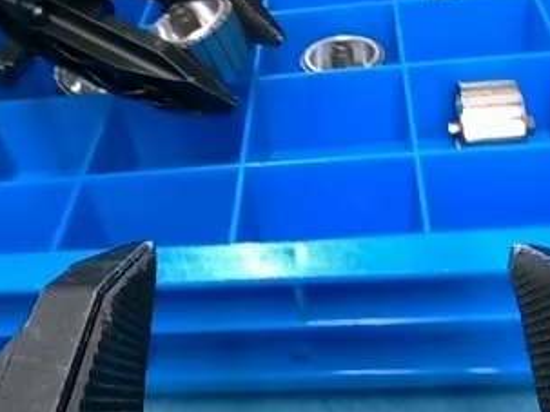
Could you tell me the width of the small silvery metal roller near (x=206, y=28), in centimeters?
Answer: 3.3 cm
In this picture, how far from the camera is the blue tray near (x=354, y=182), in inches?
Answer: 8.8 in
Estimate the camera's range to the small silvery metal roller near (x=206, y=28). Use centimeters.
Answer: 24.3 cm
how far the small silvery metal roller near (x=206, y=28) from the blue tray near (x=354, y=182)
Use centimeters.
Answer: 7.4 cm
